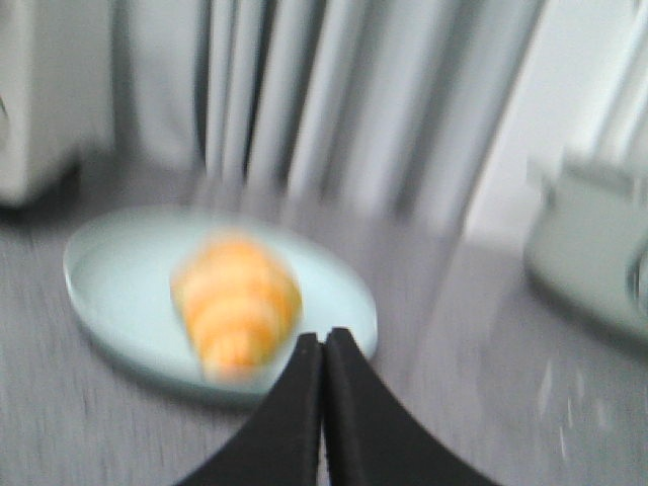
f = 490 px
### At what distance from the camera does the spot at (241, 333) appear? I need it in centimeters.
27.4 centimeters

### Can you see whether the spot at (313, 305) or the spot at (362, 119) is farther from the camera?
the spot at (362, 119)

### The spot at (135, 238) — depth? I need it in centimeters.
37.4 centimeters

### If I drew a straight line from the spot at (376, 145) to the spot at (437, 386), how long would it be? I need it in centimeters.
42.4 centimeters

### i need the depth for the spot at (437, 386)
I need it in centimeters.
33.1 centimeters

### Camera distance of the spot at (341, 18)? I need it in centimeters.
61.6 centimeters

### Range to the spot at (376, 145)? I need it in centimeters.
69.1 centimeters

